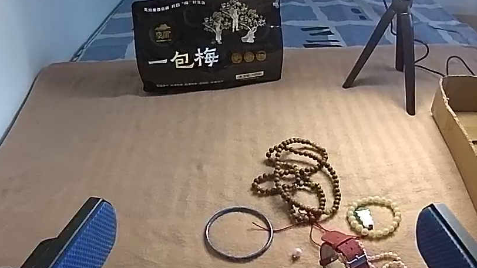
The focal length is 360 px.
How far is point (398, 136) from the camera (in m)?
0.487
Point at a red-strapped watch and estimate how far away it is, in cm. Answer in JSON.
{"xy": [344, 259], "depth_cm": 27.8}
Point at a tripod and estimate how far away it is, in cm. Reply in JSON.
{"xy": [405, 23], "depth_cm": 51.4}
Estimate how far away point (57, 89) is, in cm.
59.1
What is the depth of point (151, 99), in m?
0.569
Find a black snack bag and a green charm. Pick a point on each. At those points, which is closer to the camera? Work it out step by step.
Black snack bag: pixel (211, 40), depth ≈ 56.6 cm
Green charm: pixel (373, 216), depth ≈ 37.4 cm
Comparison: 37.4 < 56.6
Answer: green charm
